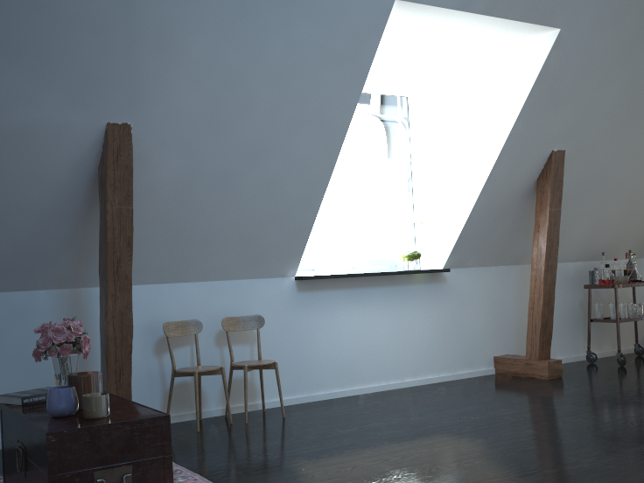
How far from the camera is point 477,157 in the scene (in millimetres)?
6198

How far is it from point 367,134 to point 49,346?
31.0 ft

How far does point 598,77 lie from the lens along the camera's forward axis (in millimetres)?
5946

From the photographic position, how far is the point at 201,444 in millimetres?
4504

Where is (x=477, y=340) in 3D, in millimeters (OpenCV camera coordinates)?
(1357, 868, 6740)

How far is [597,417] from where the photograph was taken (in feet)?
15.3

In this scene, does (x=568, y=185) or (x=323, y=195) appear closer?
(x=323, y=195)

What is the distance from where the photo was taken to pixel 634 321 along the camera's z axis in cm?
754

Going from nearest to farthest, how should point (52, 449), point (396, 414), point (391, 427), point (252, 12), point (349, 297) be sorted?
point (52, 449) → point (252, 12) → point (391, 427) → point (396, 414) → point (349, 297)

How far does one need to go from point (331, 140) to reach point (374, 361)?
1941 mm

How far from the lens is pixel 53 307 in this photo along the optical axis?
193 inches

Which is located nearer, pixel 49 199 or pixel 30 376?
pixel 49 199

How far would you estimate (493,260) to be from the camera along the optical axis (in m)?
6.84

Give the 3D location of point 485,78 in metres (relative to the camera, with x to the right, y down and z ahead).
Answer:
(1.28, -1.28, 6.11)

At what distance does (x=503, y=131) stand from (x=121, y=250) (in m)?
3.07

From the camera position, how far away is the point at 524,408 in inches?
201

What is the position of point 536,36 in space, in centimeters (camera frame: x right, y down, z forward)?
(154, -147, 560)

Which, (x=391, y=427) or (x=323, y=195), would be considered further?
(x=323, y=195)

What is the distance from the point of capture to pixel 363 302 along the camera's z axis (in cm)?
614

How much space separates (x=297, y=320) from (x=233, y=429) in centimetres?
115

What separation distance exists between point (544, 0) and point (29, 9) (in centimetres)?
327

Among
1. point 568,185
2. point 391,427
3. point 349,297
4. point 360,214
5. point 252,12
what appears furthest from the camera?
point 360,214

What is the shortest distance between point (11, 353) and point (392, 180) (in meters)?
18.8
